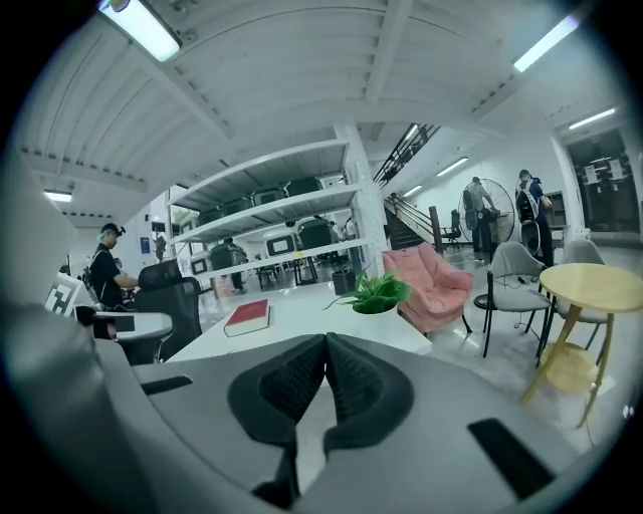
How far is point (330, 231) from point (282, 140) (feet)? -> about 6.0 ft
I'm wondering how far point (290, 144) is from point (241, 316). (in feet) -> about 8.4 ft
Find the real distance, not the image one, between point (384, 129) and point (224, 210). (in feet) -> about 16.2 ft
What is the distance between the camera and point (224, 210) (feet)? -> about 4.1 ft
Which is nearer to us in this shot, point (330, 231) or point (290, 144)? -> point (330, 231)
quick q: point (282, 140) farther from cam than point (241, 316)? -> yes
